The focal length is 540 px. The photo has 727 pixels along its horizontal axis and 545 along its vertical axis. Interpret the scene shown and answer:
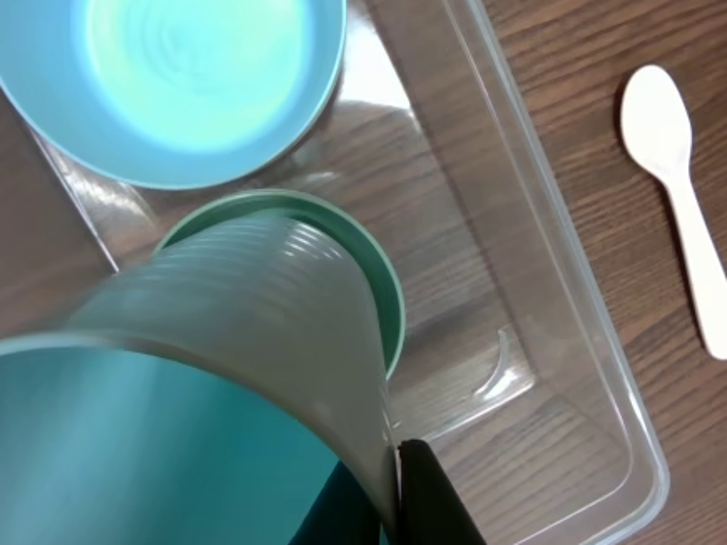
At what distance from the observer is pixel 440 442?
0.941 feet

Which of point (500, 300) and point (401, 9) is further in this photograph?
point (500, 300)

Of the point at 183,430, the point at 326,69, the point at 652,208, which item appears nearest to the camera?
the point at 183,430

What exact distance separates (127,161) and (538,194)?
0.145m

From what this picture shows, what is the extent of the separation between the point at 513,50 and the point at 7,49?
20.2cm

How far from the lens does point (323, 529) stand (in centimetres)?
6.3

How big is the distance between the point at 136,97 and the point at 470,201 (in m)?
0.154

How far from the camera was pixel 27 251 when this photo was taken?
0.259 meters

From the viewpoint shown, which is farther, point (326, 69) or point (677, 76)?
point (677, 76)

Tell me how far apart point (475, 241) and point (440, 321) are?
44 millimetres

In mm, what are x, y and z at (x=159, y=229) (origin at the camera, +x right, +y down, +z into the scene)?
(-95, -20, 258)

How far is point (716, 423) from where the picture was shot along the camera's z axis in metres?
0.293

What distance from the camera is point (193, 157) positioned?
0.709 ft

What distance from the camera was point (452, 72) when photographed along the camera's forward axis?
0.824 feet

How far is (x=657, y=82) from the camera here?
0.250 m

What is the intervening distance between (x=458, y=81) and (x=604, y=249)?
11.2 centimetres

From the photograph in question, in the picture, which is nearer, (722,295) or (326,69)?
(326,69)

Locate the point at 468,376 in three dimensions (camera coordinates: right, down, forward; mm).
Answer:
(55, 54, 280)

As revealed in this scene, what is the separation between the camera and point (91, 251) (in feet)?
0.852

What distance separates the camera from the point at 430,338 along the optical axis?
0.902ft

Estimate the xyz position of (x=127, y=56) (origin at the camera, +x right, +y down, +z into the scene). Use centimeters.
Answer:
(-9.5, -8.7, 22.2)

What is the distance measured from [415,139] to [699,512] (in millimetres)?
270

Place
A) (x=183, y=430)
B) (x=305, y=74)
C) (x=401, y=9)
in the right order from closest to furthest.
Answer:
(x=183, y=430) → (x=305, y=74) → (x=401, y=9)
